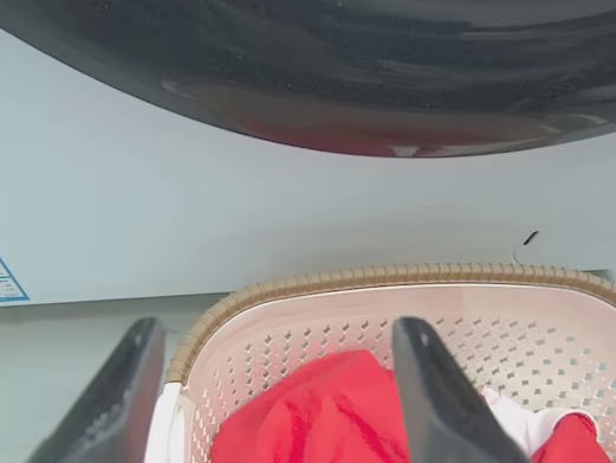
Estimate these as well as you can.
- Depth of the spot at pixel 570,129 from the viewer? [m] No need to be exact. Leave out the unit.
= 0.28
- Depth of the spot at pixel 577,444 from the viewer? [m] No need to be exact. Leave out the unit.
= 0.35
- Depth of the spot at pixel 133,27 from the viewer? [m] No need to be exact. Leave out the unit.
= 0.23
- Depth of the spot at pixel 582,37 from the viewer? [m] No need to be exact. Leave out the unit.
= 0.25
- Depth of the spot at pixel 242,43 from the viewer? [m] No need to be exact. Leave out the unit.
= 0.24
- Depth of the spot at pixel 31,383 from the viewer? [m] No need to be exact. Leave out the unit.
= 0.41
